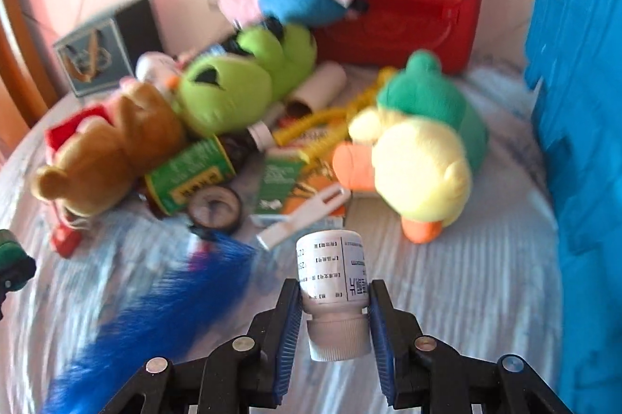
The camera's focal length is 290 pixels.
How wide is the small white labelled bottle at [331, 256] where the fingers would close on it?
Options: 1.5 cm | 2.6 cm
2.6 cm

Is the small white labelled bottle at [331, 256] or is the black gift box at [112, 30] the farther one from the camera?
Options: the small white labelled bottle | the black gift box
the black gift box

